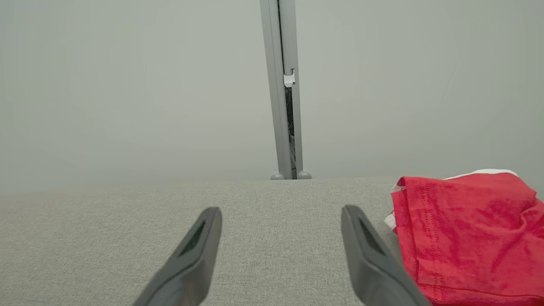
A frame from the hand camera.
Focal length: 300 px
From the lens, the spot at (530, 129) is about 0.687 m away.
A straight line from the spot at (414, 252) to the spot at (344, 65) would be 0.533 m long.
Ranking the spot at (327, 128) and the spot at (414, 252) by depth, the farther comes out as the spot at (327, 128).
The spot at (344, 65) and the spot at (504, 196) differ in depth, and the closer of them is the spot at (504, 196).
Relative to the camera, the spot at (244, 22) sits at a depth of 0.688 m.
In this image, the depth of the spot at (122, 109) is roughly 0.790 m.
